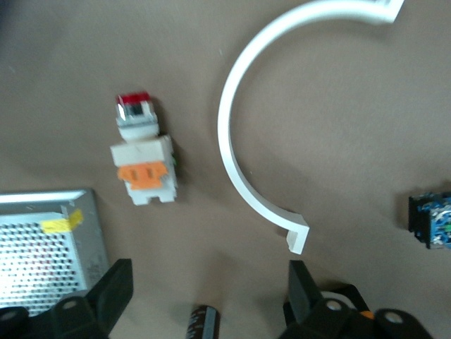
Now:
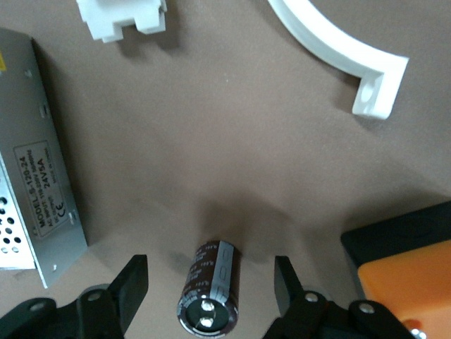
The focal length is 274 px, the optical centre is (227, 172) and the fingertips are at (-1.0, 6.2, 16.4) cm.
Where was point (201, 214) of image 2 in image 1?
[196, 288]
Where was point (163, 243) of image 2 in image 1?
[171, 306]
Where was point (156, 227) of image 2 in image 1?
[166, 296]
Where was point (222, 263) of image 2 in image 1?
[208, 326]
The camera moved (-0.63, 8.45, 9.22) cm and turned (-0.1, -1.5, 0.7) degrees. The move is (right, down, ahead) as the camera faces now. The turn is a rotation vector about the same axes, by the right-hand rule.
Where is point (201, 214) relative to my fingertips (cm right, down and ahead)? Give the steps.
Same point in image 1: (196, 288)
Lens distortion: small
Without the rotation = (196, 288) rotated by (0.1, 1.5, -0.7) degrees = (205, 287)
Disparity in y = 287 - 214 = 73 px
Pixels from centre = 287 - 172 = 115 px
Depth = (focal length * move down - pixels from centre * move ahead) / disparity = (274 * 8.45 - 115 * 9.22) / 73 = (2315.3 - 1060.3) / 73 = 1255 / 73 = 17.2 cm
Right of the camera = (x - centre x) * depth / focal length = (201 - 227) * 17.2 / 274 = -1.6 cm
Down from the camera = (y - centre y) * depth / focal length = (214 - 172) * 17.2 / 274 = 2.6 cm
From the fingertips = (right, down, depth) - fingertips = (-1.6, 2.6, 17.2) - (-1.0, 6.2, 16.4) = (-0.6, -3.6, 0.8) cm
Would closing now pinch that exact spot? no
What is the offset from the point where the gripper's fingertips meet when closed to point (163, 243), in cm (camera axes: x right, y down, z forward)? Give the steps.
Same point in image 1: (171, 306)
Lens distortion: small
Without the rotation = (171, 306) rotated by (0.1, 1.5, -0.7) degrees = (180, 305)
Disparity in y = 305 - 243 = 62 px
Pixels from centre = 305 - 172 = 133 px
Depth = (focal length * move down - pixels from centre * move ahead) / disparity = (274 * 8.45 - 133 * 9.22) / 62 = (2315.3 - 1226.26) / 62 = 1089.04 / 62 = 17.6 cm
Right of the camera = (x - centre x) * depth / focal length = (163 - 227) * 17.6 / 274 = -4.1 cm
Down from the camera = (y - centre y) * depth / focal length = (243 - 172) * 17.6 / 274 = 4.6 cm
From the fingertips = (right, down, depth) - fingertips = (-4.1, 4.6, 17.6) - (-1.0, 6.2, 16.4) = (-3.1, -1.6, 1.2) cm
Would closing now pinch that exact spot? maybe
